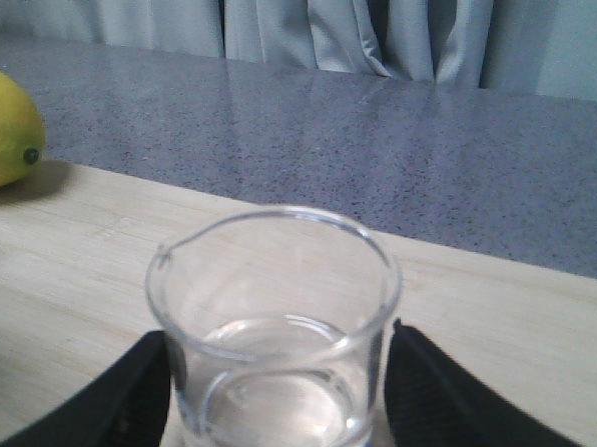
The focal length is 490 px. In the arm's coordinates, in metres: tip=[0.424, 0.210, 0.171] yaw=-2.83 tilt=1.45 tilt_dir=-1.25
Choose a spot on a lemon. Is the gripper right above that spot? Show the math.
Lemon: at (2, 124)
Going straight down, the gripper lands at: (291, 426)
Offset right in the picture ≈ -0.128 m
Offset up in the picture ≈ 0.136 m
Picture right, in the arm's axes = (cos(yaw), sin(yaw)) = (cos(-2.83), sin(-2.83)) = (-0.952, -0.307)
Picture up, in the arm's axes = (-sin(yaw), cos(yaw)) = (0.307, -0.952)
Move = offset right * picture right + offset up * picture up = -0.128 * (-0.952, -0.307) + 0.136 * (0.307, -0.952) = (0.164, -0.090) m
New position = tip + move = (0.424, 0.210) + (0.164, -0.090) = (0.588, 0.120) m
Distance to move = sqrt(0.164^2 + (-0.090)^2) = 0.187 m
Lined up (within 0.02 m)? 0.187 >= 0.02, so no
